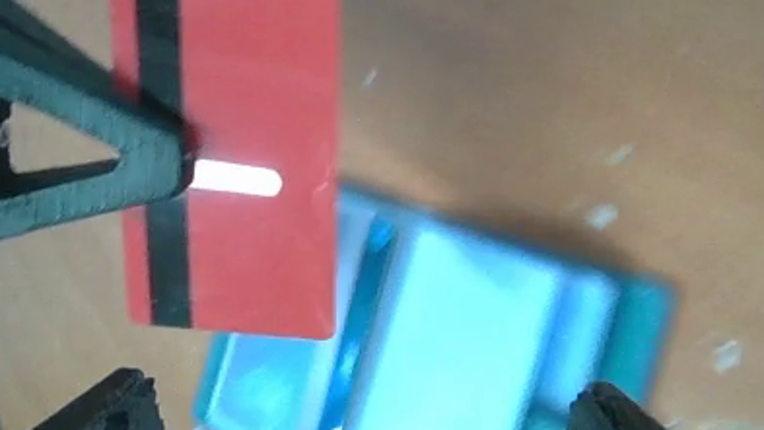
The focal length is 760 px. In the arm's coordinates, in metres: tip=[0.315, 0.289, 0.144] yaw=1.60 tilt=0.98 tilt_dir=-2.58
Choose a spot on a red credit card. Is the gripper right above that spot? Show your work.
Red credit card: pixel (232, 253)
Going straight down, the gripper lands at: (683, 401)
Offset right in the image ≈ -0.073 m
Offset up in the image ≈ 0.034 m
Image right, in the arm's axes = (cos(yaw), sin(yaw)) = (cos(1.60), sin(1.60)) = (-0.029, 1.000)
Image up, in the arm's axes = (-sin(yaw), cos(yaw)) = (-1.000, -0.029)
Move = offset right * image right + offset up * image up = -0.073 * (-0.029, 1.000) + 0.034 * (-1.000, -0.029) = (-0.032, -0.074) m
Goal = tip + move = (0.315, 0.289) + (-0.032, -0.074) = (0.283, 0.215) m
Distance to move = sqrt((-0.032)^2 + (-0.074)^2) = 0.081 m
Lined up (within 0.02 m)? 0.081 >= 0.02, so no
